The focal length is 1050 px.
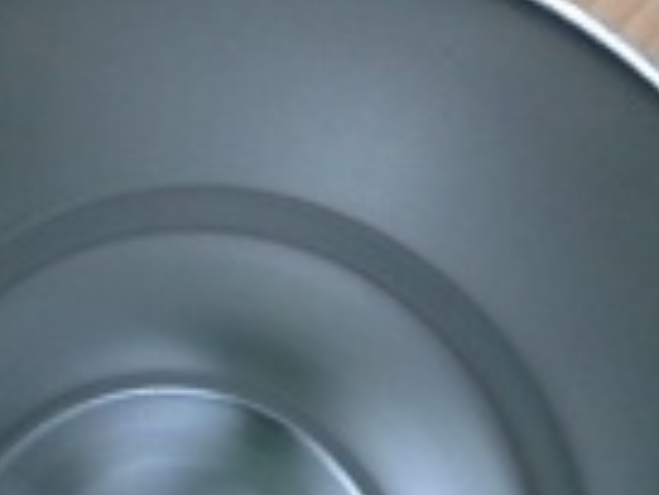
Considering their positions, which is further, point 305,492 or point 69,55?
point 305,492

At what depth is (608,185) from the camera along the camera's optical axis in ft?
0.286

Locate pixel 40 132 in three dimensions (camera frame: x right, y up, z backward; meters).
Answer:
(-0.025, 0.010, -0.087)

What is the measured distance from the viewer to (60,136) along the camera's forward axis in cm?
8.9

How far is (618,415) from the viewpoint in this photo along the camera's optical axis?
91mm

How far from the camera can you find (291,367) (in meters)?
0.114

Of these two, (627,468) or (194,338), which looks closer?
(627,468)

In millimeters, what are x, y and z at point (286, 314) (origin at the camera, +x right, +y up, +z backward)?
(-5, -7, -110)

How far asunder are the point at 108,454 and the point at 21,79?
0.048 m

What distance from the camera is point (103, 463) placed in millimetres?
113

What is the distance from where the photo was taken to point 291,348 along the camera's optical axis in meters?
0.113

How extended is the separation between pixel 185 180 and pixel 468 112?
0.089 ft

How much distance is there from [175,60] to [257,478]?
5.1 cm

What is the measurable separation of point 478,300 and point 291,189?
0.067 ft

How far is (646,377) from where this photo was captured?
89mm

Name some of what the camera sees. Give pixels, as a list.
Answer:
- steel cup [281,406]

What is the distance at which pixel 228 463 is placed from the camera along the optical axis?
0.118 meters
